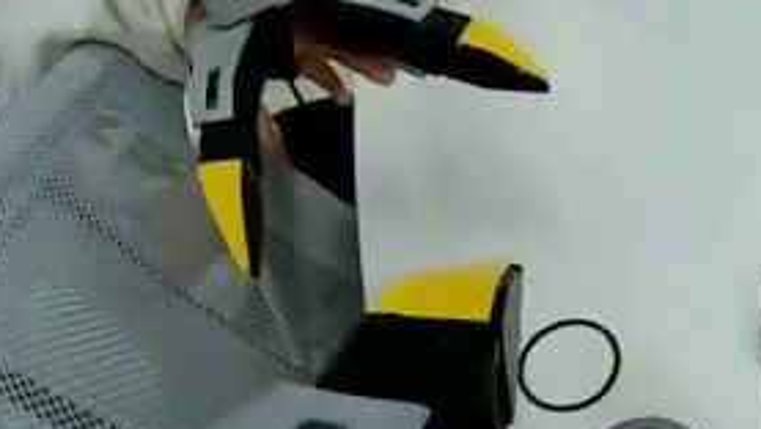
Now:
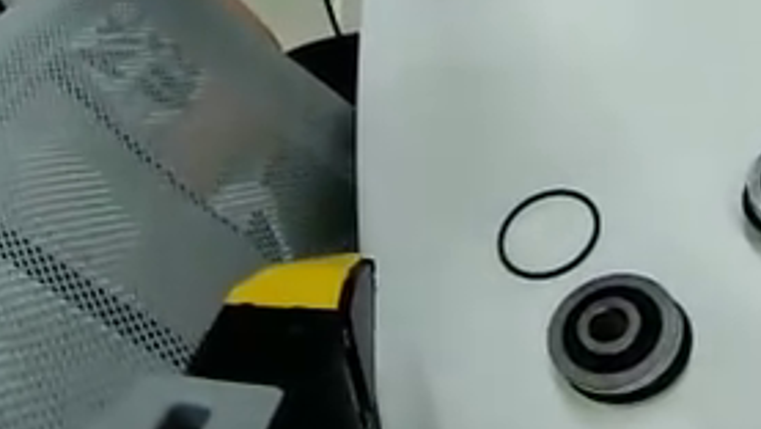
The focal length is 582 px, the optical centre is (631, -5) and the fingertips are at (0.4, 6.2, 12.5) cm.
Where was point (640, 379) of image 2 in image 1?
out of view
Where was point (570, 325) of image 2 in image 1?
out of view
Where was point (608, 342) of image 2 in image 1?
out of view
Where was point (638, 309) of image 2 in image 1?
out of view
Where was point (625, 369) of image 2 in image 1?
out of view
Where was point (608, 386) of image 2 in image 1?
out of view
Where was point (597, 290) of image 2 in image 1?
out of view
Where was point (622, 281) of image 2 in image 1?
[650, 425]
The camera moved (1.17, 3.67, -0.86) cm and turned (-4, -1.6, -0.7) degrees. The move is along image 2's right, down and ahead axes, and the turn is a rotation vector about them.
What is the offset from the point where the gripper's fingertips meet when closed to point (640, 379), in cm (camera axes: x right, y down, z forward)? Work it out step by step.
In image 1: out of view, so can't triangulate
Estimated depth ≈ 13.6 cm
Right of the camera ≈ 0.2 cm
Down from the camera ≈ 10.6 cm
Offset = (right, down, depth) - fingertips = (0.2, 10.6, 13.6) - (0.4, 6.2, 12.5) = (-0.2, 4.4, 1.1) cm
Between the fingers? no
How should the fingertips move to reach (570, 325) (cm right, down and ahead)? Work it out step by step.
In image 1: out of view, so can't triangulate
Estimated depth ≈ 15.4 cm
Right of the camera ≈ -1.9 cm
Down from the camera ≈ 9.9 cm
Offset = (right, down, depth) - fingertips = (-1.9, 9.9, 15.4) - (0.4, 6.2, 12.5) = (-2.3, 3.7, 2.9) cm
Between the fingers? no
